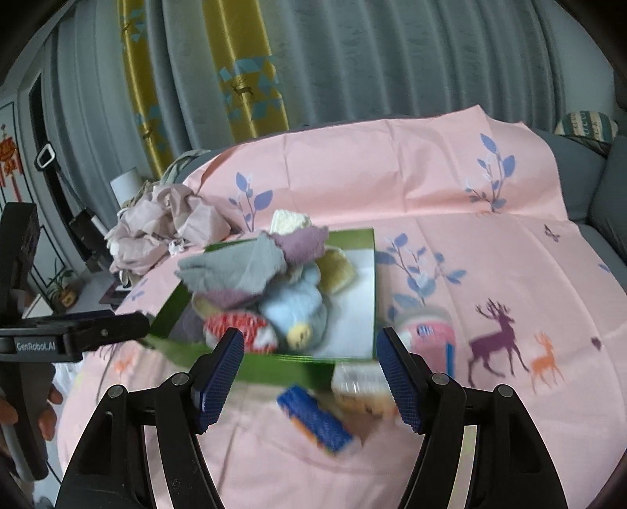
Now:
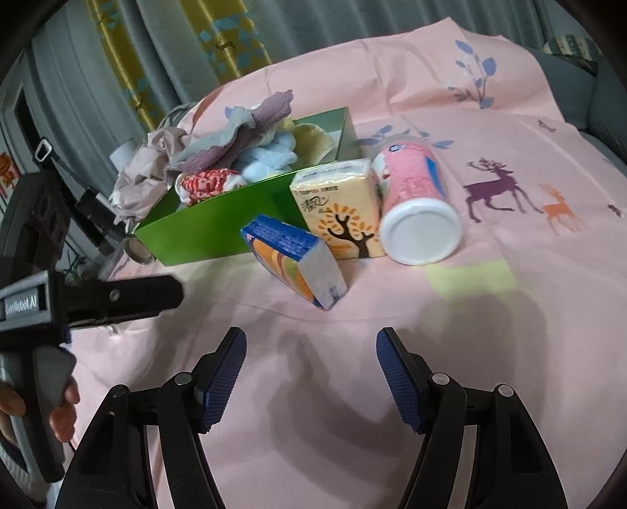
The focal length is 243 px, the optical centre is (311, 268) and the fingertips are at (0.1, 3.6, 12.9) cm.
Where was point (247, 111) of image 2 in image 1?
[279, 250]
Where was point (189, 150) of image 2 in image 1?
[208, 262]
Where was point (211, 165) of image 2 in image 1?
[238, 305]
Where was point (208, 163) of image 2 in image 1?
[235, 304]
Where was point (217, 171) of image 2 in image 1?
[247, 321]
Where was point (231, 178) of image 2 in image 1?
[261, 333]
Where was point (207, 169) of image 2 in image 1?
[234, 309]
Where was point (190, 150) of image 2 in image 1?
[209, 263]
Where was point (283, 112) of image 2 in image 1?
[316, 254]
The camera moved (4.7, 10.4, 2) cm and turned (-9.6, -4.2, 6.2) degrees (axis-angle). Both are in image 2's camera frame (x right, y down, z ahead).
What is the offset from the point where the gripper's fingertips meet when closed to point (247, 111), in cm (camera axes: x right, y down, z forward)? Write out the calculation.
Same point in image 1: (279, 250)
Lens distortion: too large to triangulate
Depth: about 20.4 cm
Right of the camera: about -6.5 cm
Down from the camera: about -16.0 cm
Offset = (right, down, depth) - fingertips = (-6.5, -16.0, 20.4) - (0.1, 3.6, 12.9) = (-6.6, -19.6, 7.5) cm
Is that point where the fingertips would close? no
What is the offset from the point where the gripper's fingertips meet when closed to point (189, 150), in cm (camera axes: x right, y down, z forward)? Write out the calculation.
Same point in image 1: (208, 262)
Lens distortion: too large to triangulate
Depth: about 25.1 cm
Right of the camera: about -15.3 cm
Down from the camera: about -14.7 cm
Offset = (right, down, depth) - fingertips = (-15.3, -14.7, 25.1) - (0.1, 3.6, 12.9) = (-15.4, -18.3, 12.2) cm
Is that point where the fingertips would close? no
